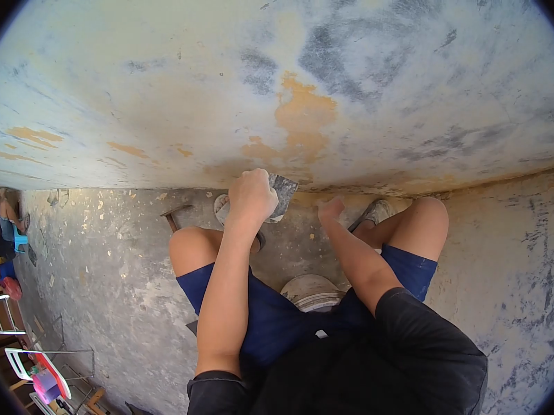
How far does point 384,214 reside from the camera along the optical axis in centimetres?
82.5

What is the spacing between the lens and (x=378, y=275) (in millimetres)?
358

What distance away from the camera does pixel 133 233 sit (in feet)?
2.90

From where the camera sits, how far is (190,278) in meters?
0.35

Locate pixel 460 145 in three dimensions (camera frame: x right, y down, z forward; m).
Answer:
(0.301, -0.103, 0.241)

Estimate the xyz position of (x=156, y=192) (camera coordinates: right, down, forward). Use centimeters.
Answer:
(-57.2, -7.0, 89.9)

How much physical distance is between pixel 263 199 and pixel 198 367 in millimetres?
304

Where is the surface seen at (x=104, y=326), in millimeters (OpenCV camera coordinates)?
(-1097, 755, 851)

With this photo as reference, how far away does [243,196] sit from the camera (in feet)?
1.09

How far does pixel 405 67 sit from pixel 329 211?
0.52 m

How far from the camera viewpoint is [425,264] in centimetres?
34.8

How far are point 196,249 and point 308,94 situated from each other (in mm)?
299

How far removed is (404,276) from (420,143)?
0.27m

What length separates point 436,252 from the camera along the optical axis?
0.35 m

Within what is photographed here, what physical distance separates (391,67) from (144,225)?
1074 mm

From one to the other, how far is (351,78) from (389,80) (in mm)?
37

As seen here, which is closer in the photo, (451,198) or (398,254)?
(398,254)

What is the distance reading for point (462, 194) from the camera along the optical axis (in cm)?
53.0

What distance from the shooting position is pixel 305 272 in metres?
0.87

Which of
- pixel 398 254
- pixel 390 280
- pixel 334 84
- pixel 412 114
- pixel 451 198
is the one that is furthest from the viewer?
pixel 451 198

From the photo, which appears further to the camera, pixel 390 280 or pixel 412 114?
pixel 390 280

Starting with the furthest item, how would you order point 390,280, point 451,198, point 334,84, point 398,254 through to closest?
point 451,198, point 398,254, point 390,280, point 334,84
